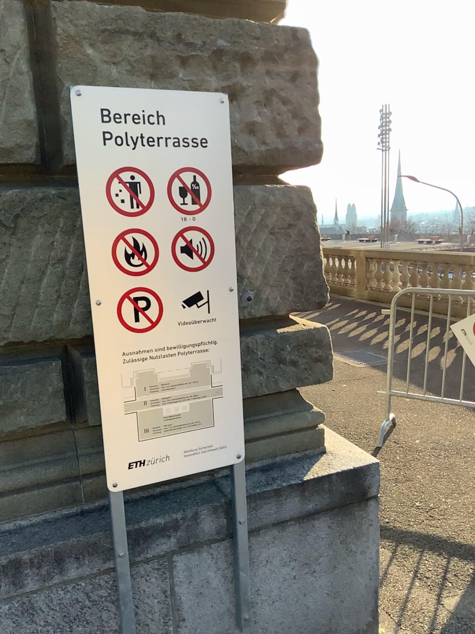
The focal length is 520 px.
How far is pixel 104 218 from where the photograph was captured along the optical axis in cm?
138

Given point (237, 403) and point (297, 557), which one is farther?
point (297, 557)

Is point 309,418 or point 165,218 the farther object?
point 309,418

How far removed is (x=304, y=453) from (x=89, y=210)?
1.15m

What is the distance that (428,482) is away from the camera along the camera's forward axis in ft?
10.3

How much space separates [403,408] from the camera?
429 centimetres

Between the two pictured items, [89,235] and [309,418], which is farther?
[309,418]

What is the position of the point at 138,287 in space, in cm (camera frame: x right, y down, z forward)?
(-27, -6, 142)

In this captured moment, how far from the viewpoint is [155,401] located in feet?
4.93

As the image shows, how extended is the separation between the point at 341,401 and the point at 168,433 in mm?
3137

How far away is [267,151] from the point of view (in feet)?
5.96

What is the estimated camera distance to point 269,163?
1.84 m

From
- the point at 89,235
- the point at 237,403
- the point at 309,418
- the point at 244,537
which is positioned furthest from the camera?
the point at 309,418

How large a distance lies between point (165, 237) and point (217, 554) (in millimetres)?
1073

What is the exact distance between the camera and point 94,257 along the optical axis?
4.54 ft

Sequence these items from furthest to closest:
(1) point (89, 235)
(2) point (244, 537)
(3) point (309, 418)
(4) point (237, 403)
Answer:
(3) point (309, 418) > (2) point (244, 537) > (4) point (237, 403) > (1) point (89, 235)

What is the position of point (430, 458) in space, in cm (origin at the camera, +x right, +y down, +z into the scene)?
(127, 97, 342)

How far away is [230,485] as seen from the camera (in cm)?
170

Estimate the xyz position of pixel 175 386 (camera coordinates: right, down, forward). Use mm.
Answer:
(-176, 221, 1517)

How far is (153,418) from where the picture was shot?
1.52 meters

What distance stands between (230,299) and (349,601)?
1.29 meters

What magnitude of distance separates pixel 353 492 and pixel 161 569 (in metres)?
0.72

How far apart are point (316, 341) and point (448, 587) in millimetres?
1323
